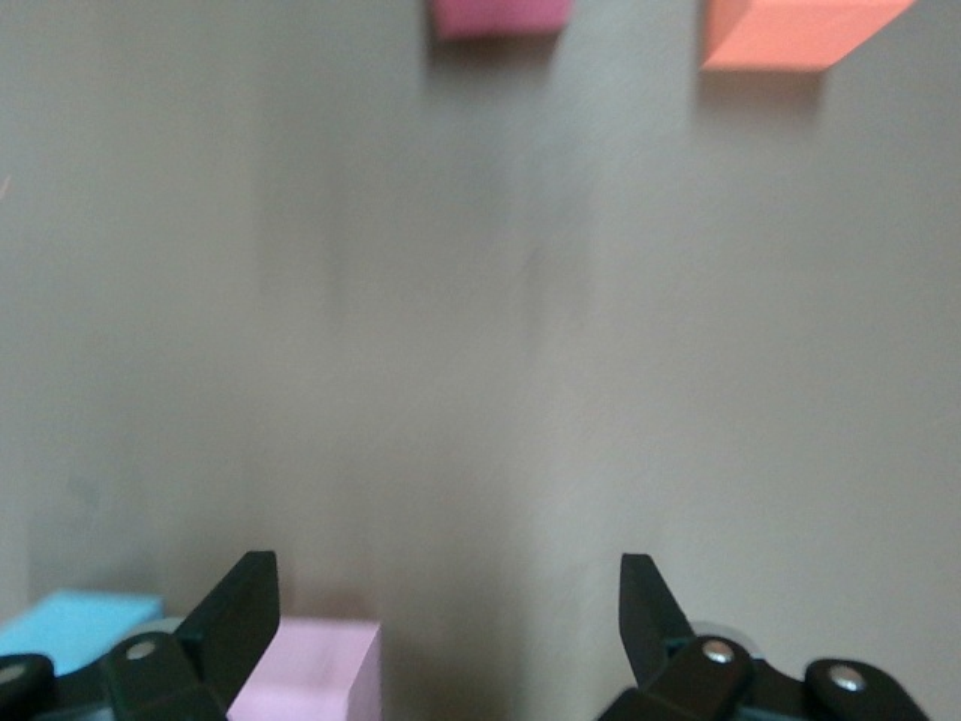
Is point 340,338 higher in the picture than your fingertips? yes
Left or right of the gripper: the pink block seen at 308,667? left
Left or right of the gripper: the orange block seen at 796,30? right
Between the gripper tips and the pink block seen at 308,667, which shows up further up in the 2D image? the gripper tips
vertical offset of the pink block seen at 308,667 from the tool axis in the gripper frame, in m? 0.086 down
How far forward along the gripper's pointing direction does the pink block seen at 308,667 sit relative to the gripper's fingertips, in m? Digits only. 0.096
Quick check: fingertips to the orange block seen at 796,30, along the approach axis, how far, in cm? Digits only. 9.8
